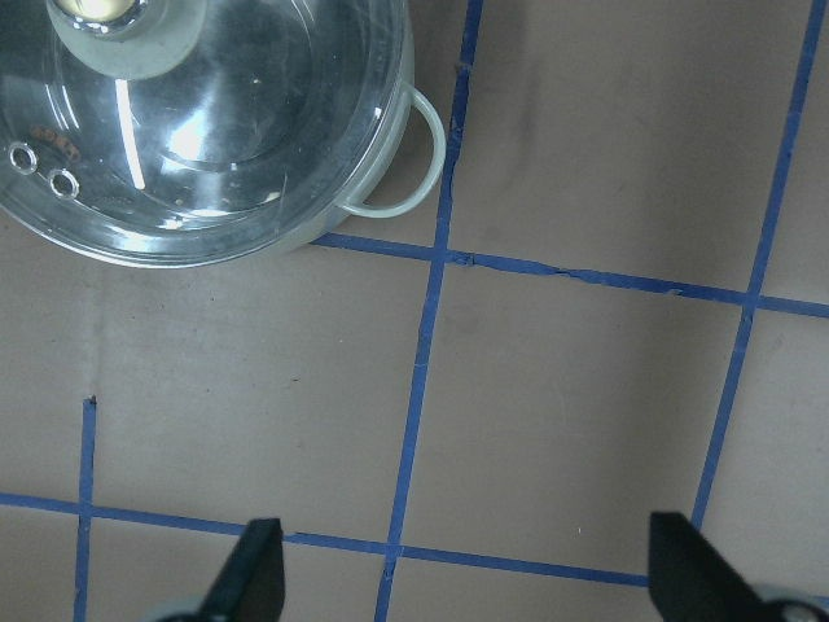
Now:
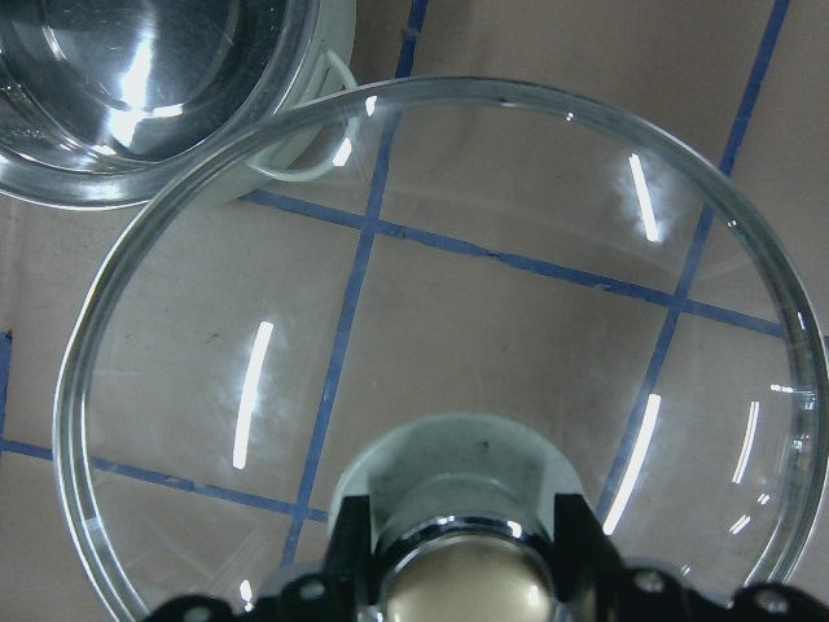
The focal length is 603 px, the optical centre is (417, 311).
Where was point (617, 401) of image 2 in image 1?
[701, 405]
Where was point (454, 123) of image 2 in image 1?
[512, 148]
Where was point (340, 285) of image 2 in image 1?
[414, 318]
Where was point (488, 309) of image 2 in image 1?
[563, 326]
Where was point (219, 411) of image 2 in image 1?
[303, 455]
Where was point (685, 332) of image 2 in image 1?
[763, 329]
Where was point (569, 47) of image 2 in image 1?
[618, 63]
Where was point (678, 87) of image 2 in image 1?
[728, 90]
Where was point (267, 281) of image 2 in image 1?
[342, 321]
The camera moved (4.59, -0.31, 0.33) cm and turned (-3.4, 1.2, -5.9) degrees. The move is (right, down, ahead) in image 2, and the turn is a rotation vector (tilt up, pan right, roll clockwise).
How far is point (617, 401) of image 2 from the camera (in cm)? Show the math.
Match in image 1: (701, 405)
Lens distortion: small
With the camera's turn undone = (701, 405) rotated by (3.4, -1.2, 5.9) degrees = (674, 395)
Disparity in x = 674 - 617 = 57 px
Pixels from centre = 674 - 417 = 257 px
Depth = (focal length * move right - pixels from centre * move ahead) / disparity = (603 * 4.59 - 257 * 0.33) / 57 = (2767.77 - 84.81) / 57 = 2682.96 / 57 = 47.1 cm
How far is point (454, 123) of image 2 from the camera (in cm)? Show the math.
Match in image 1: (512, 148)
Lens distortion: small
With the camera's turn undone = (512, 148) rotated by (3.4, -1.2, 5.9) degrees = (519, 120)
Disparity in x = 519 - 454 = 65 px
Pixels from centre = 519 - 417 = 102 px
Depth = (focal length * move right - pixels from centre * move ahead) / disparity = (603 * 4.59 - 102 * 0.33) / 65 = (2767.77 - 33.66) / 65 = 2734.11 / 65 = 42.1 cm
